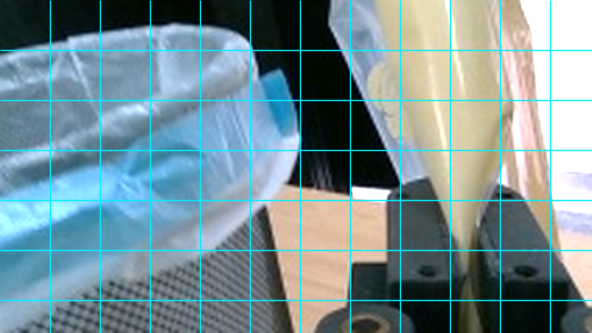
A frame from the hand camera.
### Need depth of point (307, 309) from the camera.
0.552 m

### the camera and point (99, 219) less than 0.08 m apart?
No

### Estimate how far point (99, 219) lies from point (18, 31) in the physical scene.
1.291 m

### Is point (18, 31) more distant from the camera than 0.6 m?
Yes

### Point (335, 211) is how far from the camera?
0.730 m

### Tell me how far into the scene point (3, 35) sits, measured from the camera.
1.319 m

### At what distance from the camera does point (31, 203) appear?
0.174 m

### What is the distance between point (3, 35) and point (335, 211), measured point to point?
0.905 m

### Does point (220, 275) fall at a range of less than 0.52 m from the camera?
Yes

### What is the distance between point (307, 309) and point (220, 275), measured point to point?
0.311 m

